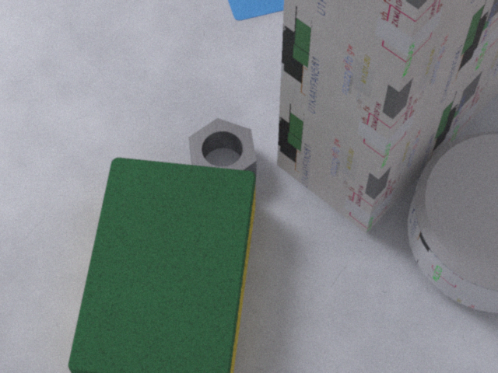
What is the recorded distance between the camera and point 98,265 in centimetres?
45.3

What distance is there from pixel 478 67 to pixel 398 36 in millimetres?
116

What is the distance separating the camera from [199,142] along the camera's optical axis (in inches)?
19.69

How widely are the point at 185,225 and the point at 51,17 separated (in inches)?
6.70

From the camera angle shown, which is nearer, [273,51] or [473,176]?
[473,176]

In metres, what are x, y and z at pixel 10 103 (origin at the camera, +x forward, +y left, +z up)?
(0.532, 0.128, 0.044)

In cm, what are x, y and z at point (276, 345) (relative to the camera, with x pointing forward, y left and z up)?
(46.7, -1.3, -7.5)

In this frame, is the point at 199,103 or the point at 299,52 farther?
the point at 199,103

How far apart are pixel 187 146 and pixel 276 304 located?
9.9 cm

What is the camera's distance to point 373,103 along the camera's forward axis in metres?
0.402

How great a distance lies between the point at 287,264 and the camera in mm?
487

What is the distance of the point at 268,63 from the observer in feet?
1.783

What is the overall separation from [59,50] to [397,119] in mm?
224

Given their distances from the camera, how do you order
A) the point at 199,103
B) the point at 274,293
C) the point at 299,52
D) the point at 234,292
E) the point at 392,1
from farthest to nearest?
the point at 199,103, the point at 274,293, the point at 234,292, the point at 299,52, the point at 392,1

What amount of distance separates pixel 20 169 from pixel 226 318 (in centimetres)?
14.7

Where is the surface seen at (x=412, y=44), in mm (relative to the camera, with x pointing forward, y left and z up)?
(357, -59, 51)

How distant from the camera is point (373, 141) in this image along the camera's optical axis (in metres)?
0.423

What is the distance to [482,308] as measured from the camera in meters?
0.467

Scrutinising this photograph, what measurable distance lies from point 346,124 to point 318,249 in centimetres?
8.4

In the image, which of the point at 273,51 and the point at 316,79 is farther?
the point at 273,51

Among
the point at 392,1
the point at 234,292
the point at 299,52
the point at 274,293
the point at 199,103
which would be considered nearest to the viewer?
the point at 392,1

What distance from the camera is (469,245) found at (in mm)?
453

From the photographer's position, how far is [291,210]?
501mm
